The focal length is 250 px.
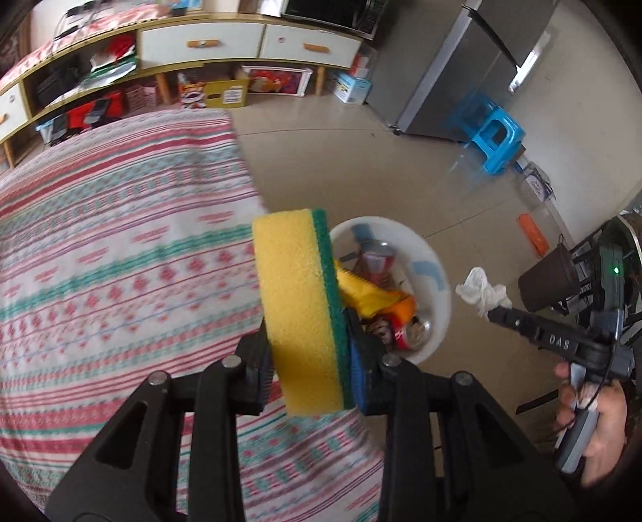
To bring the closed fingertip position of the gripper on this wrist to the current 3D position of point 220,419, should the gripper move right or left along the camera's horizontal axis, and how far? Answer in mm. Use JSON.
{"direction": "left", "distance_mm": 23}

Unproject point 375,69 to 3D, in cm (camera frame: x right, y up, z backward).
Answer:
(34.6, 97.6, -102.0)

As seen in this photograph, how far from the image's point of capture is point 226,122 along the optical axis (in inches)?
12.60

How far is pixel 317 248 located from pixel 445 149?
5.112 feet

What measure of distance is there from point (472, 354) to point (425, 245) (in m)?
0.578

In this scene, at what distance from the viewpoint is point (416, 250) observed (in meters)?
0.313

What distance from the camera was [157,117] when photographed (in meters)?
0.278

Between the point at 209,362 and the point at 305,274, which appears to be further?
the point at 209,362

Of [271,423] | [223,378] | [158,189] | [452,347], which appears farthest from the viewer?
[452,347]

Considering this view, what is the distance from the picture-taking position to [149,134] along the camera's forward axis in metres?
0.257

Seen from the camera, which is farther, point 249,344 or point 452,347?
point 452,347

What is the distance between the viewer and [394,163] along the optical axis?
3.127 ft

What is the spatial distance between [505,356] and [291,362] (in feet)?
3.229

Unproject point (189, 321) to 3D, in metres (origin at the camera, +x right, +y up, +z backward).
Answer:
(-0.096, -0.054, -0.175)

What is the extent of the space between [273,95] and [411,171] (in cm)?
72.5

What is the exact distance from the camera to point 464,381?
0.061m

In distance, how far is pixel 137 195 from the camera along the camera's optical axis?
0.213 metres

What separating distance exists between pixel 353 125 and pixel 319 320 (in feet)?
3.708

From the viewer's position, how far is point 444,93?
2.880 feet

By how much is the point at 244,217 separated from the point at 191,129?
176 mm

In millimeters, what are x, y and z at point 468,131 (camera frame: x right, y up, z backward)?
(1087, 838, -1296)

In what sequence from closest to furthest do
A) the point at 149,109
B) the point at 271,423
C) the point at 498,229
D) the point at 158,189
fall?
the point at 271,423 < the point at 158,189 < the point at 149,109 < the point at 498,229

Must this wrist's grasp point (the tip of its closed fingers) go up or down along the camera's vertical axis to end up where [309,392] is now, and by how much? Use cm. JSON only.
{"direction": "down", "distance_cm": 2.4}

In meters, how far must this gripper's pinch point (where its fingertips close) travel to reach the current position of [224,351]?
0.089

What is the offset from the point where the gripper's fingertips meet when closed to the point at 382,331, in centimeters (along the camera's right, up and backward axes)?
(8.5, -5.7, -13.9)

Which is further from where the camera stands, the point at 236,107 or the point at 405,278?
the point at 236,107

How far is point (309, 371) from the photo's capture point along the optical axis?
0.301 ft
